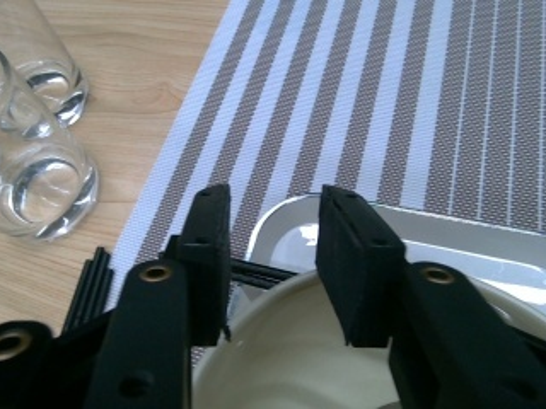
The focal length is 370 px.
Depth reading at the spot at (497, 145)?
20 cm

What is the true 3D distance from the spot at (446, 246) to the spot at (497, 145)?
7 cm

I'd like the distance from the camera to the spot at (113, 89).
25 cm

Tell me: the spot at (468, 300) or the spot at (432, 82), which is nearer the camera?
The spot at (468, 300)

In the actual world, the spot at (113, 89) is how far from the spot at (432, 82)?
20 cm

How far away does the spot at (278, 120) sit from the point where this was shot?
22 cm

Could you estimate how far the spot at (81, 91) is from the camera?
24 cm

Work out how far the spot at (446, 246) is from the camera's viewpoint.
18 cm

